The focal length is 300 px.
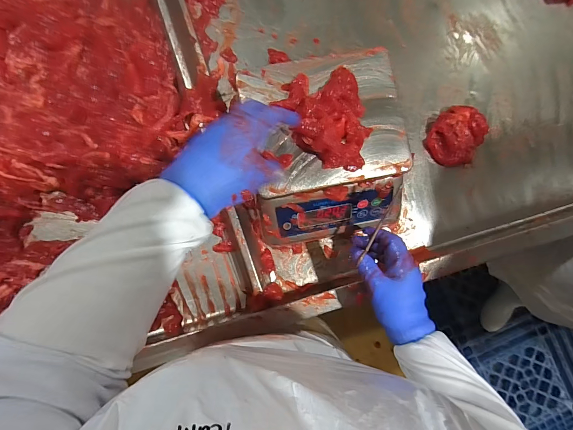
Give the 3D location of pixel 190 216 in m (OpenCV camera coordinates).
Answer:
(-0.087, 0.002, 0.275)

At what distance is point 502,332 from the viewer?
111.7 cm

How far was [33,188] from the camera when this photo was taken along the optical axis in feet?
1.692

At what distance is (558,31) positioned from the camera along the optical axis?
24.45 inches

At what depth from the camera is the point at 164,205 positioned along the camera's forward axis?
265mm

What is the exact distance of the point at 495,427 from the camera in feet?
1.076

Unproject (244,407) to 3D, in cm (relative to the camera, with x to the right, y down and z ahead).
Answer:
(-2.6, 12.2, 19.3)

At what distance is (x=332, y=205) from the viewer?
0.472m

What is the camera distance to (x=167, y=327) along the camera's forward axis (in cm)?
51.3

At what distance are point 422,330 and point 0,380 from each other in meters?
0.425

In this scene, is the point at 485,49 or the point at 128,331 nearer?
the point at 128,331

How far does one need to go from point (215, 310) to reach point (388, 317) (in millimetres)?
283

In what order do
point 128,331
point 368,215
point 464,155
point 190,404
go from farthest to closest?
point 464,155, point 368,215, point 128,331, point 190,404

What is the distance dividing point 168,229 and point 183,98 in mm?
323

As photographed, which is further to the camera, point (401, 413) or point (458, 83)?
point (458, 83)

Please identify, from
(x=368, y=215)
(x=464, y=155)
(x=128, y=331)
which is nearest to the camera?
(x=128, y=331)

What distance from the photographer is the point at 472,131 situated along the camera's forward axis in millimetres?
540

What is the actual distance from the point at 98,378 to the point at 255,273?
0.258 meters

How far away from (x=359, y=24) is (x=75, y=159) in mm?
555

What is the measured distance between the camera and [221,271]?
52.6 cm

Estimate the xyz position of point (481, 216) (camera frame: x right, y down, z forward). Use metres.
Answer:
(0.364, 0.004, 0.567)

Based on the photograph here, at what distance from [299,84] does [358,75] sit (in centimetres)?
8.7

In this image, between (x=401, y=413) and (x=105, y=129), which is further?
(x=105, y=129)
